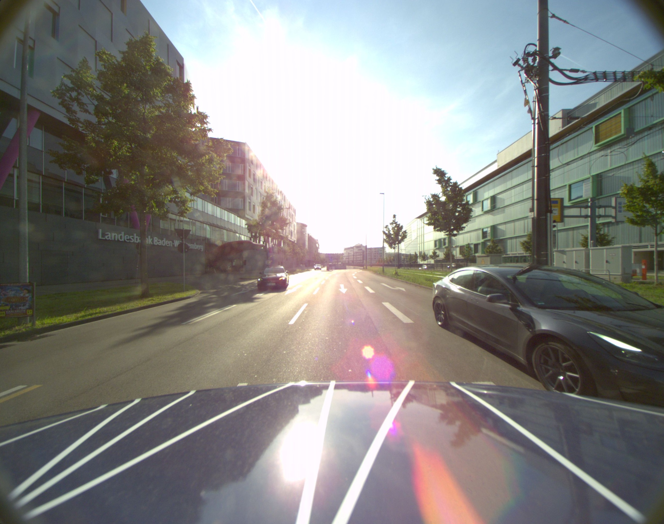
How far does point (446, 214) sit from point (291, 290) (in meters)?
9.86

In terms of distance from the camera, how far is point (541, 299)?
3.93 metres

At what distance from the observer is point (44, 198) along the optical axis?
16929mm

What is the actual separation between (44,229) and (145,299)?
486 inches

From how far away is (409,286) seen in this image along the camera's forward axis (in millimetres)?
14735

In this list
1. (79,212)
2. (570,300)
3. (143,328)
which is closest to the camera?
(570,300)

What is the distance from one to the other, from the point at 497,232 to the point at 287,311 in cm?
6301

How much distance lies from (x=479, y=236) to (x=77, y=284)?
74467 millimetres

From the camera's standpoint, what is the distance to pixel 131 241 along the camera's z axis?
72.9 ft

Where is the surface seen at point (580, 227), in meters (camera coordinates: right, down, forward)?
(38.60, -5.73, 36.36)

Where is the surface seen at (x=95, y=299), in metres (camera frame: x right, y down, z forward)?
(-11.59, 1.68, 11.35)

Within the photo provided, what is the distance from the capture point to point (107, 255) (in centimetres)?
1997

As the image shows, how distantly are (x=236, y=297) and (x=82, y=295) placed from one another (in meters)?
7.82

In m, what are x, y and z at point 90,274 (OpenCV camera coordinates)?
(-19.38, 0.78, 18.57)

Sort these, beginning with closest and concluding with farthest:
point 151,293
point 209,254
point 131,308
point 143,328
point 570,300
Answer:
point 570,300, point 143,328, point 131,308, point 151,293, point 209,254

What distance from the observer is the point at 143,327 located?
262 inches

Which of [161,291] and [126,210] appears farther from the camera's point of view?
[161,291]

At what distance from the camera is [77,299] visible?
11.1m

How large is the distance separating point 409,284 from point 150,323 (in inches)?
537

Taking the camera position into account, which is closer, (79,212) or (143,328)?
(143,328)

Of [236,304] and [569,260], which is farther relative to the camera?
[569,260]

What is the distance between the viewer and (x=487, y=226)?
5831 centimetres

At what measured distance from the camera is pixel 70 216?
1858 cm
